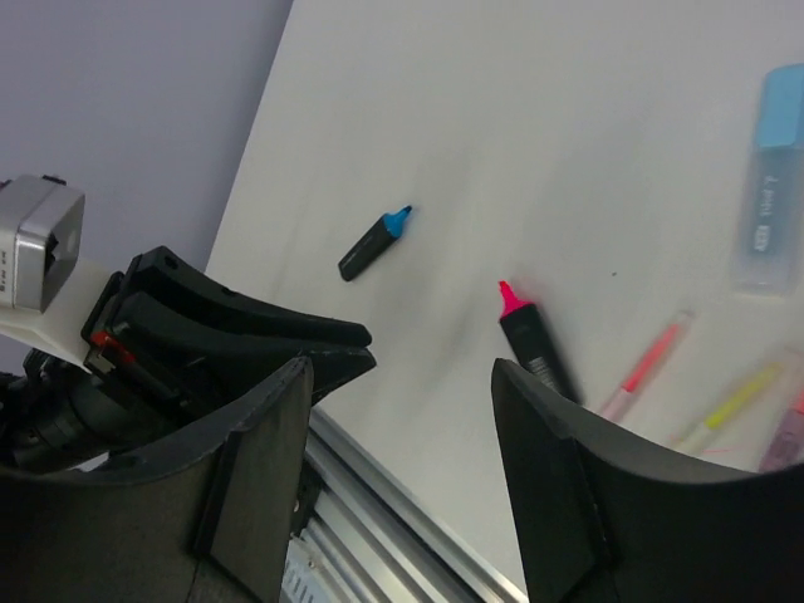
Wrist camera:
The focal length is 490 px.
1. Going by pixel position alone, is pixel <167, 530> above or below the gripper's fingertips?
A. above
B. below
B. below
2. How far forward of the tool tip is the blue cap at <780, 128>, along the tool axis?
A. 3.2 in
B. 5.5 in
B. 5.5 in
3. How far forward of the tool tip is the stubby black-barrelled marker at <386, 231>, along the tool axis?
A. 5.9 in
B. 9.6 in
B. 9.6 in
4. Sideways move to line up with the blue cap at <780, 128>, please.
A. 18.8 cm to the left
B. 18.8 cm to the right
B. 18.8 cm to the right
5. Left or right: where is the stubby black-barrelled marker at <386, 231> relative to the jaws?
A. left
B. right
A. left
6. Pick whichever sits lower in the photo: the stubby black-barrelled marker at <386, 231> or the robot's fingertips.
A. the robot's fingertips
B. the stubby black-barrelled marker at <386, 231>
A. the robot's fingertips
